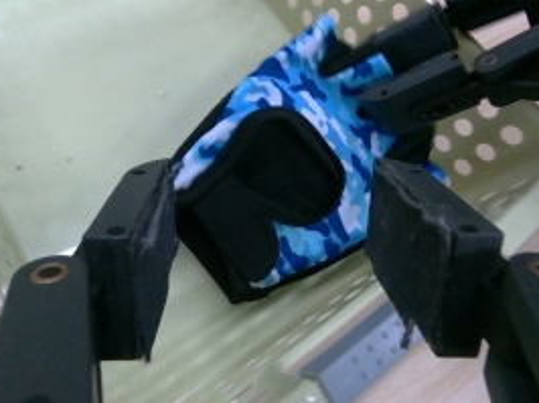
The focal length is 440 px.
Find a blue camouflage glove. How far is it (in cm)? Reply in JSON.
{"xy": [282, 150], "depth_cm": 17.8}
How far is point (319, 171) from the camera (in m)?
0.18
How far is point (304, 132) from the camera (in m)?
0.18
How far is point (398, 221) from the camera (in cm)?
8.6
